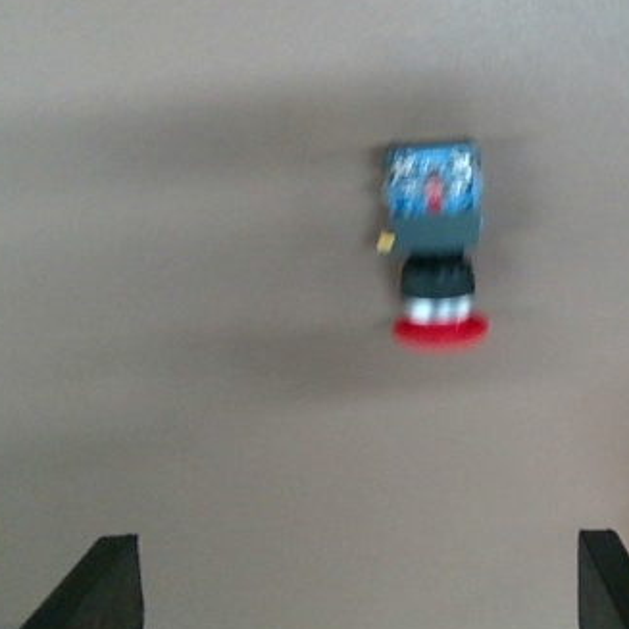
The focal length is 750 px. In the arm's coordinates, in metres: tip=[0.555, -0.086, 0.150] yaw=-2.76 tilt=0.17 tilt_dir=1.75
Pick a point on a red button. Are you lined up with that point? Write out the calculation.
Red button: pixel (433, 237)
Going straight down, the gripper lands at: (390, 320)
Offset right in the picture ~ 0.017 m
Offset up in the picture ~ 0.038 m
Picture right, in the arm's axes = (cos(yaw), sin(yaw)) = (cos(-2.76), sin(-2.76)) = (-0.928, -0.372)
Picture up, in the arm's axes = (-sin(yaw), cos(yaw)) = (0.372, -0.928)
Move = offset right * picture right + offset up * picture up = 0.017 * (-0.928, -0.372) + 0.038 * (0.372, -0.928) = (-0.002, -0.042) m
Target = tip + move = (0.555, -0.086) + (-0.002, -0.042) = (0.553, -0.128) m
Distance to move = sqrt((-0.002)**2 + (-0.042)**2) = 0.042 m
Lined up (within 0.02 m)? 0.042 >= 0.02, so no
